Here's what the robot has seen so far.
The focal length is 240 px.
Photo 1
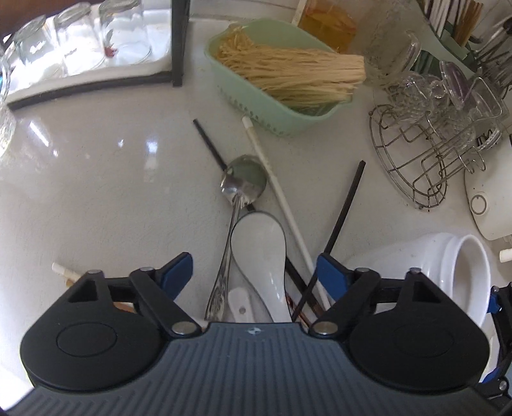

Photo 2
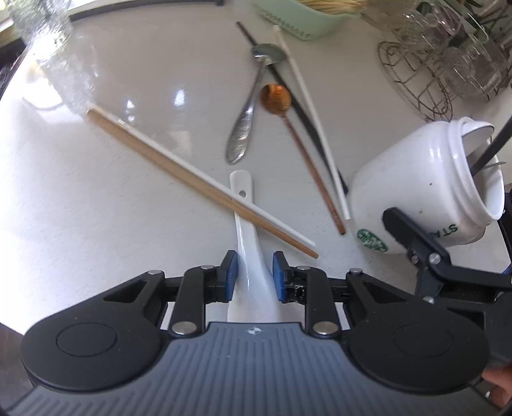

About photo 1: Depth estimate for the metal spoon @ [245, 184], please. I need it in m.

0.208

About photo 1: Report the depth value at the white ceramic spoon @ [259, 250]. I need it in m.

0.180

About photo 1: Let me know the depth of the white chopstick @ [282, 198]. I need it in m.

0.213

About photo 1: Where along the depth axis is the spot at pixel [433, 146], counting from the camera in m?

0.308

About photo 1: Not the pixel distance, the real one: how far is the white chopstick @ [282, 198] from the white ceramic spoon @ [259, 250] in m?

0.055

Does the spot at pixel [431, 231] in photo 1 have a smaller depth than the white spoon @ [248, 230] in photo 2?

no

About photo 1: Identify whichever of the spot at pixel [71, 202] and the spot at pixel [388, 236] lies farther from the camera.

spot at pixel [388, 236]

